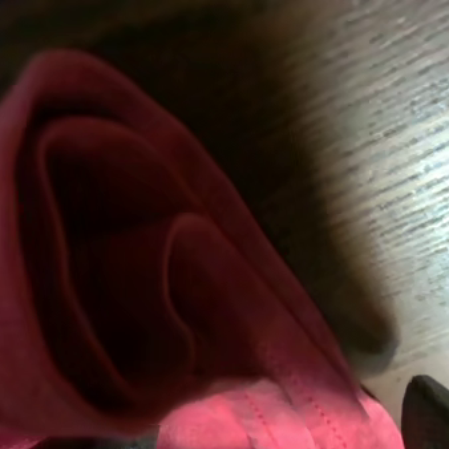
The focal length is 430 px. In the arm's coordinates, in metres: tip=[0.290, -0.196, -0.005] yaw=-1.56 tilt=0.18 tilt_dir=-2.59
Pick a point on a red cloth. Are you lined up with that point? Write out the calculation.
Red cloth: at (76, 201)
Spot straight below the gripper: (279, 395)
Gap right in the picture ~ -0.030 m
Gap up in the picture ~ 0.049 m
Picture right, in the arm's axes = (cos(yaw), sin(yaw)) = (cos(-1.56), sin(-1.56)) = (0.011, -1.000)
Picture up, in the arm's axes = (-sin(yaw), cos(yaw)) = (1.000, 0.011)
Move = gap right * picture right + gap up * picture up = -0.030 * (0.011, -1.000) + 0.049 * (1.000, 0.011) = (0.049, 0.031) m
New position = tip + move = (0.290, -0.196) + (0.049, 0.031) = (0.339, -0.165) m
Distance to move = sqrt(0.049**2 + 0.031**2) = 0.058 m
Lined up (within 0.02 m)? 0.058 >= 0.02, so no
